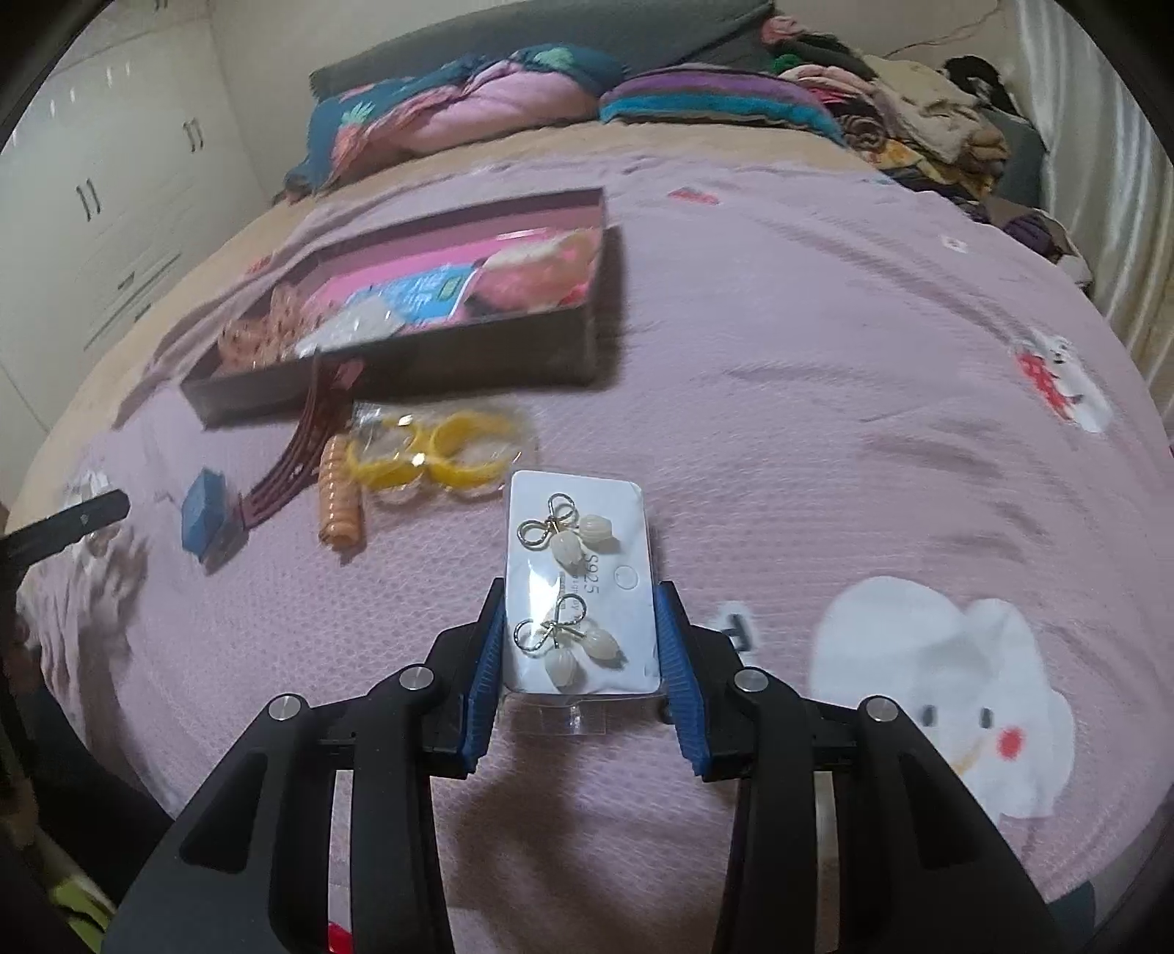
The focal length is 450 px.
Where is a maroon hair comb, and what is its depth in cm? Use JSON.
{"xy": [294, 459], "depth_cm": 19.0}
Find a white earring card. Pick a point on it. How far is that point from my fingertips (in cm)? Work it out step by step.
Where the fingertips would meet: at (586, 605), depth ≈ 12.9 cm
White earring card: at (580, 580), depth ≈ 11.6 cm
Ahead = object depth − fingertip depth = 11.6 − 12.9 = -1.3 cm
Right of the fingertips ≈ -0.2 cm
Down from the fingertips ≈ -1.1 cm
Total distance = √(ahead² + right² + down²) = √((-1.3)² + (-0.2)² + (-1.1)²) = 1.7 cm
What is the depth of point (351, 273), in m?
0.38
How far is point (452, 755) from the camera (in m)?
0.06
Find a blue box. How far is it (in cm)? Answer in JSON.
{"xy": [202, 507], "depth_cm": 16.0}
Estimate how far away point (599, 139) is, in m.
0.71
